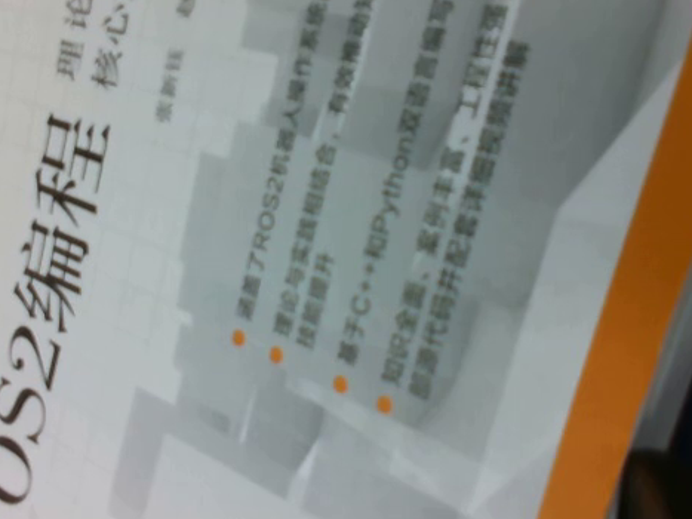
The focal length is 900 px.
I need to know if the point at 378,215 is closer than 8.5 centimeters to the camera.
No.
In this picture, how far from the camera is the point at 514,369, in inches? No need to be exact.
Approx. 5 inches.
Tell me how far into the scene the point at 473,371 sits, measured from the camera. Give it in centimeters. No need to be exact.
Approx. 14 centimeters.
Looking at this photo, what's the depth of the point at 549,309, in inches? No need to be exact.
Approx. 5 inches.
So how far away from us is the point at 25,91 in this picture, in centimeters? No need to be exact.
Approx. 19 centimeters.
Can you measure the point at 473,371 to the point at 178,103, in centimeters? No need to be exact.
Approx. 7 centimeters.
